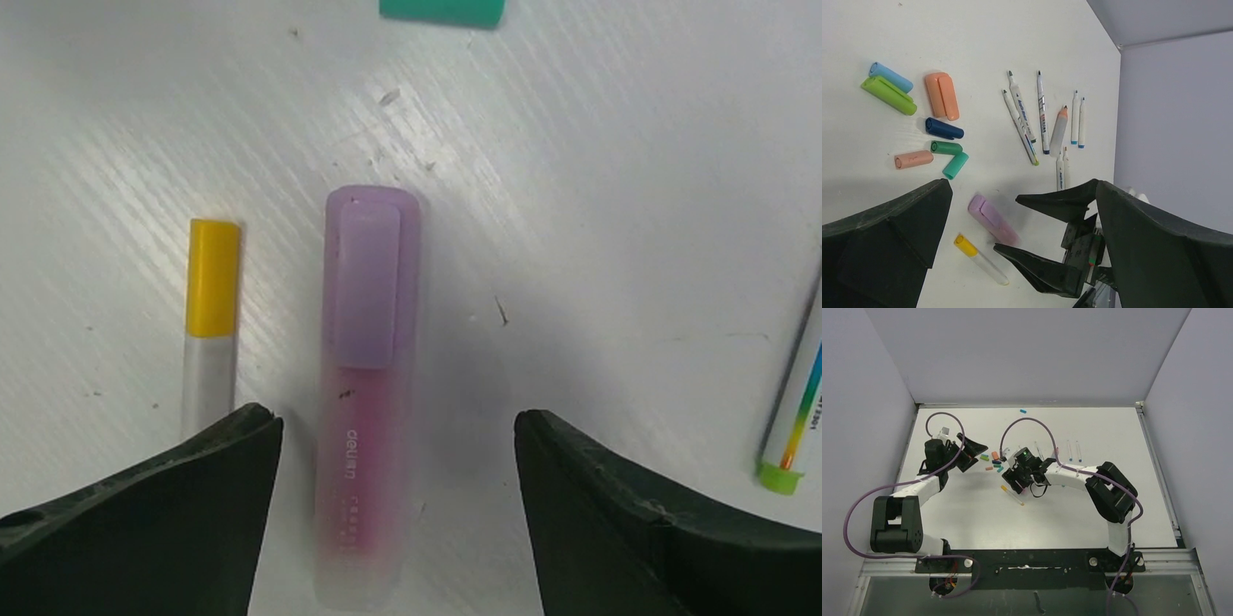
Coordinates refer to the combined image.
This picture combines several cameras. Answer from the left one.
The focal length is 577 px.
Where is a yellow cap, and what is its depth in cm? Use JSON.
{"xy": [211, 278], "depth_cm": 15.0}
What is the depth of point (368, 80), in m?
0.147
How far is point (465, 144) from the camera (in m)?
0.150
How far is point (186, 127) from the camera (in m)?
0.150
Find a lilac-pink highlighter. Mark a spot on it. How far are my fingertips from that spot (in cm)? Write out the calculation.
Where the fingertips would meet: at (395, 419), depth ≈ 14.9 cm
Lilac-pink highlighter: at (365, 439), depth ≈ 15.2 cm
Ahead = object depth - fingertip depth = 15.2 - 14.9 = 0.3 cm
Right of the fingertips ≈ -0.8 cm
Down from the fingertips ≈ 0.6 cm
Total distance = √(ahead² + right² + down²) = √(0.3² + (-0.8)² + 0.6²) = 1.0 cm
